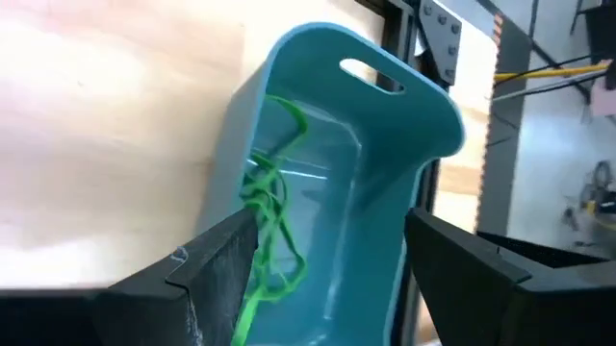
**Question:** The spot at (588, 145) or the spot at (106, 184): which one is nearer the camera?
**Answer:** The spot at (106, 184).

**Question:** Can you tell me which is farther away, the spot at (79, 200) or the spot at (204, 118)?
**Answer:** The spot at (204, 118).

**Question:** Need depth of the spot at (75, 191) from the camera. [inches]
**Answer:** 6.1 inches.

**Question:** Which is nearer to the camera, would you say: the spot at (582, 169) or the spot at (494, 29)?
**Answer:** The spot at (494, 29).

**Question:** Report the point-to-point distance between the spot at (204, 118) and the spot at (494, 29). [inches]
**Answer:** 94.6 inches.

